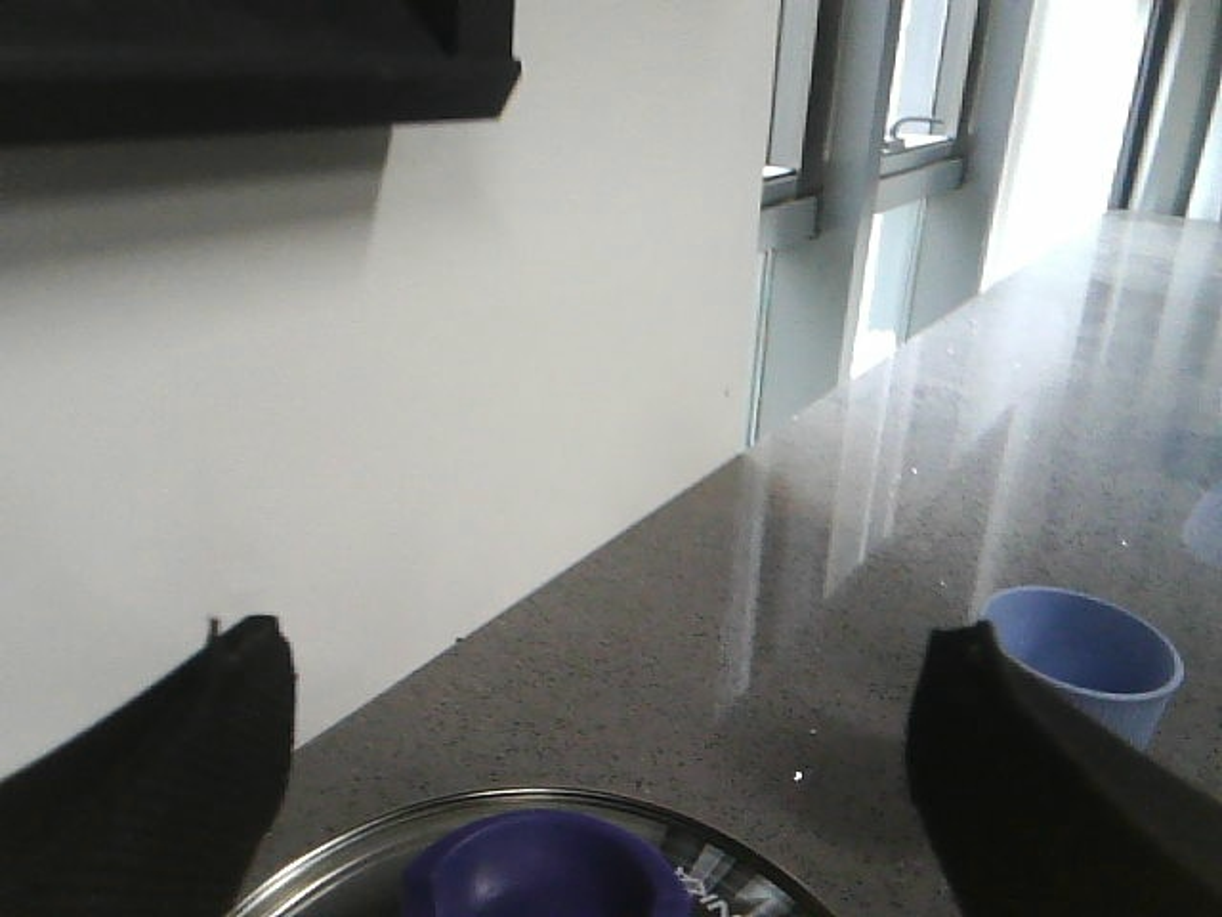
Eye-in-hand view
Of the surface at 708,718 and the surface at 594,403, the surface at 708,718 is lower.
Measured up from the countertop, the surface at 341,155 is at 11 in.
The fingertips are 11 in off the countertop.
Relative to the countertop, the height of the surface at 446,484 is 4 in.
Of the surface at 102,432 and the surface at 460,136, the surface at 102,432 is lower.
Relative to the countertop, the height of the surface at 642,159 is 10 in.
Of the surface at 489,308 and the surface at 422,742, the surface at 422,742 is lower.
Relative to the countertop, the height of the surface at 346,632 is 2 in.
